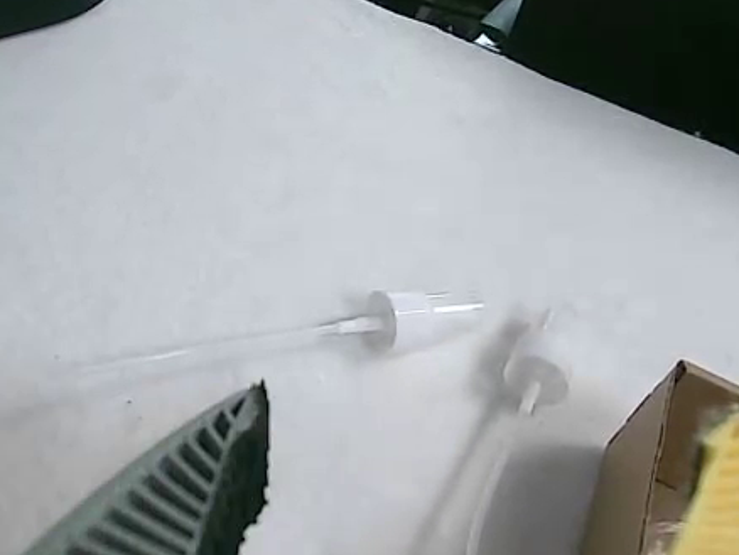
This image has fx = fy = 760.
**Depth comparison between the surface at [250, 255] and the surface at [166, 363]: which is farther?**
The surface at [250, 255]

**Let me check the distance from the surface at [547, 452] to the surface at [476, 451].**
26 mm

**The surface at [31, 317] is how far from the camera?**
254 mm

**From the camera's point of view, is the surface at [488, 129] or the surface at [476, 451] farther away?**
The surface at [488, 129]

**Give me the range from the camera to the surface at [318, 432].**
253 mm

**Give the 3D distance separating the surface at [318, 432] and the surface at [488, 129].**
202 mm

